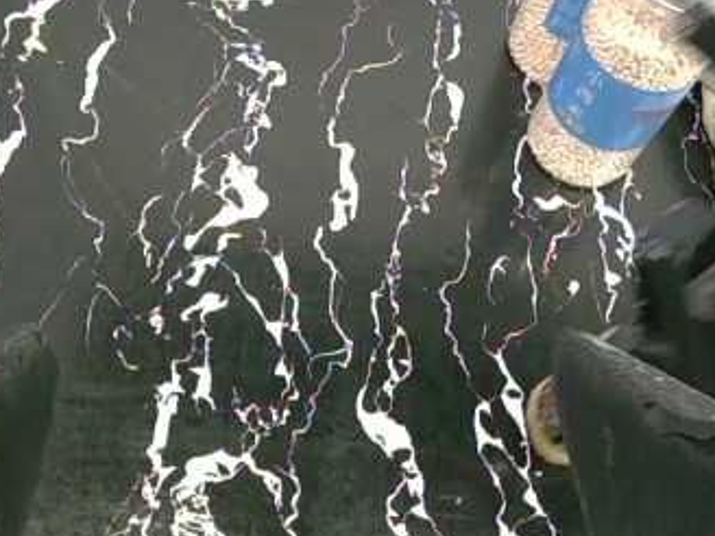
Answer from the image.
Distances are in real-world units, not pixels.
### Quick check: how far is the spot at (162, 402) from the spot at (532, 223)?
The estimated distance from the spot at (532, 223) to the spot at (162, 402) is 0.206 meters.

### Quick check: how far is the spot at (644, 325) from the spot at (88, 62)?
The estimated distance from the spot at (88, 62) to the spot at (644, 325) is 0.325 meters.

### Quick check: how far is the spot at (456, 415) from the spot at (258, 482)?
The estimated distance from the spot at (258, 482) to the spot at (456, 415) is 0.096 meters.

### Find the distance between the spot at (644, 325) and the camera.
The camera is separated from the spot at (644, 325) by 0.284 meters.

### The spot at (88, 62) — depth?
The range from the camera to the spot at (88, 62) is 0.456 meters.

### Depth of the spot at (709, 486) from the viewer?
From where the picture was taken, the spot at (709, 486) is about 0.097 meters away.

